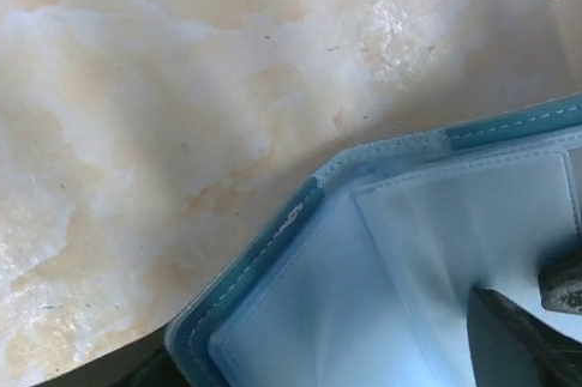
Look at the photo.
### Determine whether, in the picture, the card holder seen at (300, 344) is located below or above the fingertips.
below

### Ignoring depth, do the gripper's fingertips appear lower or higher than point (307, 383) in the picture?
higher

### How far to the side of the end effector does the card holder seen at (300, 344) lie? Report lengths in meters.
0.012 to the left

